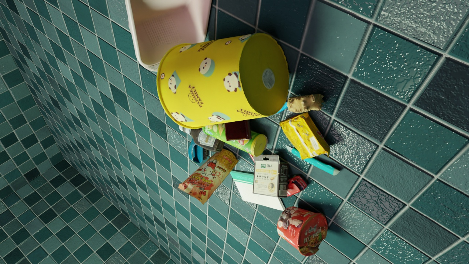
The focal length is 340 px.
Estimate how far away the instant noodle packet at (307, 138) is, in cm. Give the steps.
Edges: (301, 113), (328, 156)
True size parallel to the image plane ≈ 13.1 cm
Size in the image = sqrt((328 - 301)^2 + (156 - 113)^2) = 51 px
Distance = focal length * true size / size in the image = 340 * 13.1 / 51 = 87.3 cm
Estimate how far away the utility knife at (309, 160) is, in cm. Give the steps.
Edges: (286, 147), (338, 173)
True size parallel to the image plane ≈ 16.1 cm
Size in the image = sqrt((338 - 286)^2 + (173 - 147)^2) = 58 px
Distance = focal length * true size / size in the image = 340 * 16.1 / 58 = 94.4 cm
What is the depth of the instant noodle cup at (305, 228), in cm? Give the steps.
Edges: (276, 229), (327, 229)
True size parallel to the image plane ≈ 16.1 cm
Size in the image = 327 - 276 = 51 px
Distance = focal length * true size / size in the image = 340 * 16.1 / 51 = 107.3 cm
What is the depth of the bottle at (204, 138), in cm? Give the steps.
Edges: (179, 126), (220, 151)
True size parallel to the image plane ≈ 16.9 cm
Size in the image = sqrt((220 - 179)^2 + (151 - 126)^2) = 48 px
Distance = focal length * true size / size in the image = 340 * 16.9 / 48 = 119.7 cm
